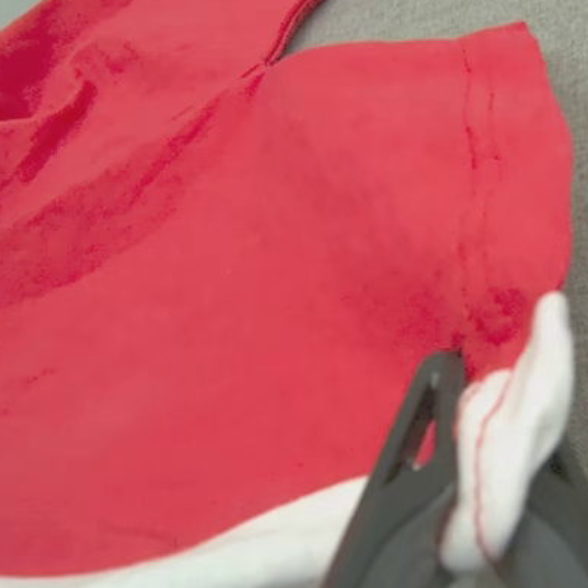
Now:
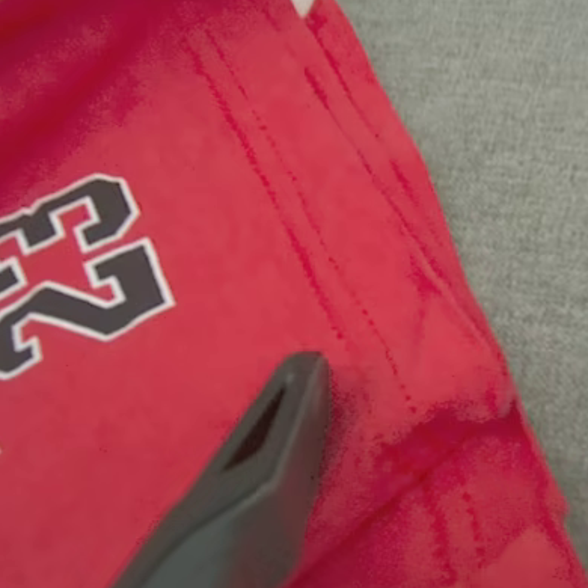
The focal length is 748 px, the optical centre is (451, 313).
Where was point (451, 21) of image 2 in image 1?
out of view
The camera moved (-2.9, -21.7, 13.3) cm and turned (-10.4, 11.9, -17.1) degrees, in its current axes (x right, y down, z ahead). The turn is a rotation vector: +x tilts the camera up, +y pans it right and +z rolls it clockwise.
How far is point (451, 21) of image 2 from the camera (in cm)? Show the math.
Same point in image 1: out of view, so can't triangulate
Depth ≈ 16.8 cm
